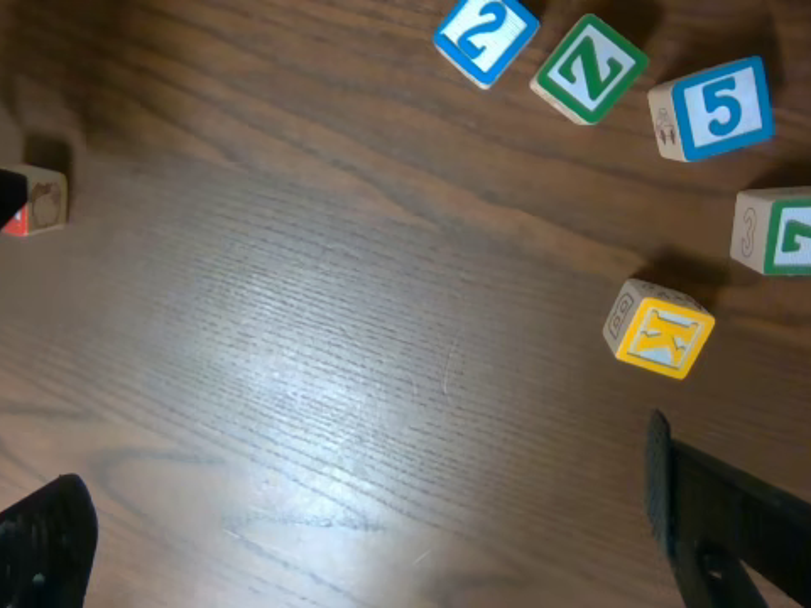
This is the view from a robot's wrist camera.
I'm trying to aim at the cube at 798,225 — tell me the sideways and up/down shift.
168 millimeters right; 12 millimeters up

lateral delta fingertips to the block at 658,326
127 millimeters right

how far till the fingertips are even with the block at 658,326
132 millimeters

